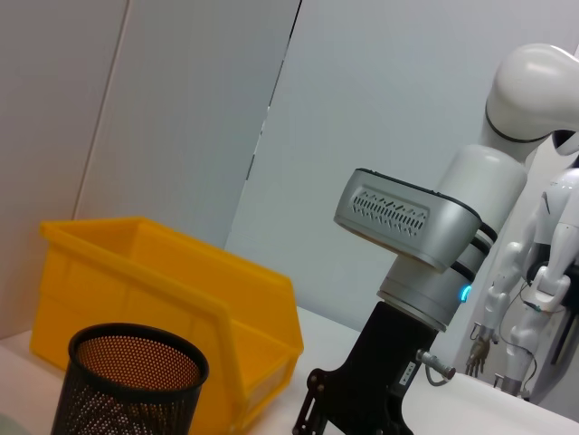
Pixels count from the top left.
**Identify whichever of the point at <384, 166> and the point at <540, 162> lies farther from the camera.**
the point at <540, 162>

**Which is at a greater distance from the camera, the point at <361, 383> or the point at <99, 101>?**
the point at <99, 101>

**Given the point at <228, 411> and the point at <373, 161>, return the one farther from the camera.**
the point at <373, 161>

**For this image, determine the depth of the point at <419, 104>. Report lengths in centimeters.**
80.7 cm

